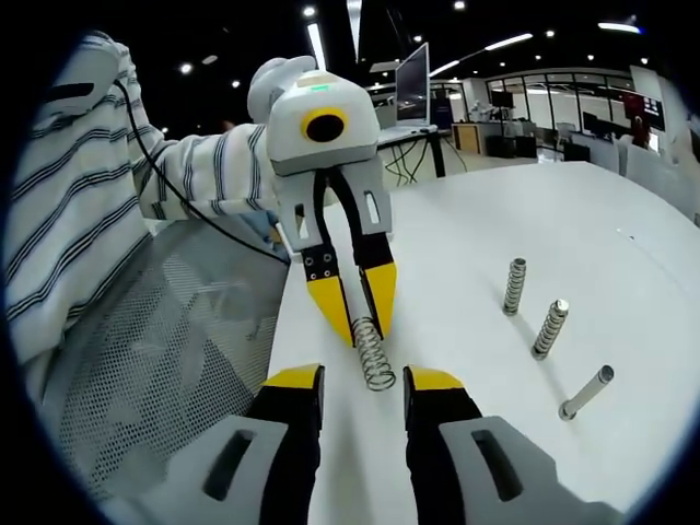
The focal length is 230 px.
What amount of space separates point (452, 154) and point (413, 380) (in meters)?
5.271

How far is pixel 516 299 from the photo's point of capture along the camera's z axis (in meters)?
0.175

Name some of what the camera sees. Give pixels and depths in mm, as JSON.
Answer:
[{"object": "spring", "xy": [374, 352], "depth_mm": 127}]

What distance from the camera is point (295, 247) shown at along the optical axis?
0.487 ft

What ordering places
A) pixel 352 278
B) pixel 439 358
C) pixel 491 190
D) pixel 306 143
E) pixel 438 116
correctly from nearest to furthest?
pixel 306 143
pixel 439 358
pixel 352 278
pixel 491 190
pixel 438 116

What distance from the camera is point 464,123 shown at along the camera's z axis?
3.983 meters

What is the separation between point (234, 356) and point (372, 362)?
186mm

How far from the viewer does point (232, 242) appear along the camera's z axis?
30.2cm

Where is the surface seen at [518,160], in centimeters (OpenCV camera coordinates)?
(311.7, -209.3, 336.9)

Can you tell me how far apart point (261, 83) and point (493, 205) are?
0.432m

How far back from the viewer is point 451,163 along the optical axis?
3.697 metres

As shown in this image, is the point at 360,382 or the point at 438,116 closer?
the point at 360,382

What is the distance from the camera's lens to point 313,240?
0.492 ft

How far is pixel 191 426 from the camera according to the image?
12.5 cm

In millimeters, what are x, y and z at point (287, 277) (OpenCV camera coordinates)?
(-117, 16, 364)

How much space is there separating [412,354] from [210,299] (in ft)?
0.776

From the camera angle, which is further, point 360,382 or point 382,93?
point 382,93

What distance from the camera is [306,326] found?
24.9 centimetres
